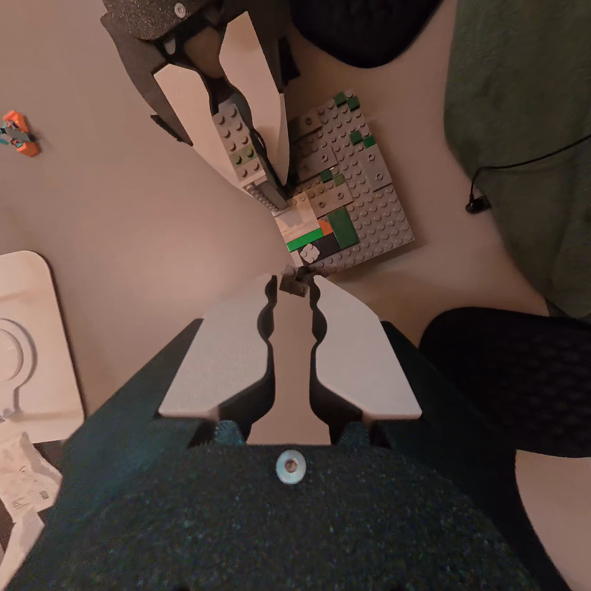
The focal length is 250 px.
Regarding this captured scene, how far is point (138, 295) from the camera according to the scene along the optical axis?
0.280 metres

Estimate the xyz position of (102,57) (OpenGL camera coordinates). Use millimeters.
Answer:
(-205, 253, -263)

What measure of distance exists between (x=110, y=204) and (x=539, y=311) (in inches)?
18.09

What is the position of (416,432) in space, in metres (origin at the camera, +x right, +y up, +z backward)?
(0.029, -0.033, -0.059)

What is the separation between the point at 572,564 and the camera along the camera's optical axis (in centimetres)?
25.5

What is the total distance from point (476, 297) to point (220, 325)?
258 mm

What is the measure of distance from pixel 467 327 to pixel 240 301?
0.738 feet

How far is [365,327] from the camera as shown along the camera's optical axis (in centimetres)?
9.1

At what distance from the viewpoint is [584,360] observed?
221 millimetres

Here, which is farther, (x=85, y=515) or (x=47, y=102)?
(x=47, y=102)

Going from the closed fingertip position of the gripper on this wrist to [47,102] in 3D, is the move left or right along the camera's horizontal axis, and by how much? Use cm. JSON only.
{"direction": "left", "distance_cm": 27.1}

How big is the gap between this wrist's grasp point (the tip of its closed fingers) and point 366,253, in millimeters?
90

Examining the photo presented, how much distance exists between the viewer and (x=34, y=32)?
268 mm

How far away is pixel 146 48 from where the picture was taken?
0.481 feet

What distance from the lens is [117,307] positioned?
0.284m

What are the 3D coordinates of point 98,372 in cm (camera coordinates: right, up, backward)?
(-23.2, -9.0, -29.2)

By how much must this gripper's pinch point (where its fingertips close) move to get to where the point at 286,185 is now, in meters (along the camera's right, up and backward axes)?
(-0.006, 0.084, -0.065)

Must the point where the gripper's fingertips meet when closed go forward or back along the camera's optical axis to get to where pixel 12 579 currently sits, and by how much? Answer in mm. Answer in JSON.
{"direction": "back", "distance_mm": 105}

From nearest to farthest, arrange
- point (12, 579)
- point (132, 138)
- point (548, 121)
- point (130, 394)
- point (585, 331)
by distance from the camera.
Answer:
point (12, 579) → point (130, 394) → point (548, 121) → point (585, 331) → point (132, 138)

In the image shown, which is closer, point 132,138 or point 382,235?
point 382,235

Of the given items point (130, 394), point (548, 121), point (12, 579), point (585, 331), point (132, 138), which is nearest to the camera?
point (12, 579)

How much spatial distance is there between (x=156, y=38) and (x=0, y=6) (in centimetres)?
31.9

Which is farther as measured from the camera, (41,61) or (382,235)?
(41,61)

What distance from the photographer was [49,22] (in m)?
0.266

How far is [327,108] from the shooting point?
200mm

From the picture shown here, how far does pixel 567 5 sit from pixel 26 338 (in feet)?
1.748
